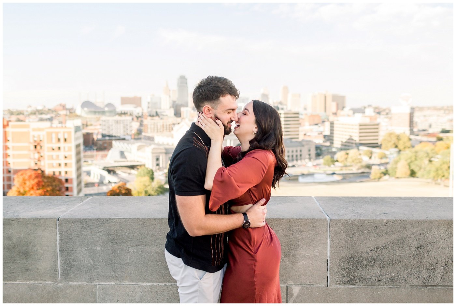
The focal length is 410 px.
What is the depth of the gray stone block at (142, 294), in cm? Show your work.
Opposite edges: (96, 293), (178, 293)
True size ~ 37.3 cm
Size in pixels = 178 - 96 = 82 px
Depth = focal length * true size / size in pixels = 410 * 37.3 / 82 = 186.5 cm
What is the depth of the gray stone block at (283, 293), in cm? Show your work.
Opposite edges: (283, 285), (284, 303)
True size ~ 8.1 cm
Size in pixels = sqrt((284 - 283)**2 + (303 - 285)**2) = 18 px
Depth = focal length * true size / size in pixels = 410 * 8.1 / 18 = 184.5 cm
